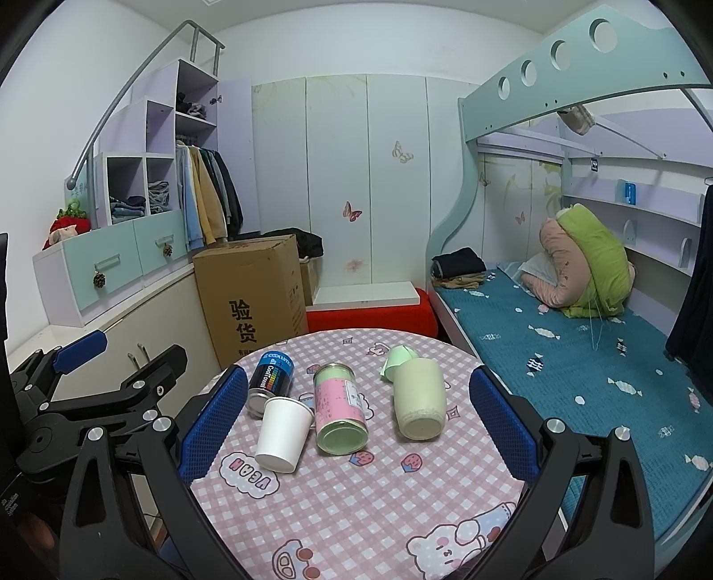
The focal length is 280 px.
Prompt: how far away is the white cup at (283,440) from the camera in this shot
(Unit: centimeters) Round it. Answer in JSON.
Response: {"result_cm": 29}

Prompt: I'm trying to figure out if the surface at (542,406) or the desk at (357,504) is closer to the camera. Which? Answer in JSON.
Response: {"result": "desk at (357,504)"}

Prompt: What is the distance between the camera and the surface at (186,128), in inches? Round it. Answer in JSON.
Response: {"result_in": 49}

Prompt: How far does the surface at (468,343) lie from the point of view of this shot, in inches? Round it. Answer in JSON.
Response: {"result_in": 43}

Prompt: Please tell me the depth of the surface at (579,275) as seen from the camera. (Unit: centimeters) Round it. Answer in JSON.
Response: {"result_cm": 106}

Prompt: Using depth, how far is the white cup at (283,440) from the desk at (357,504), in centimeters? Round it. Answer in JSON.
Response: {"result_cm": 12}

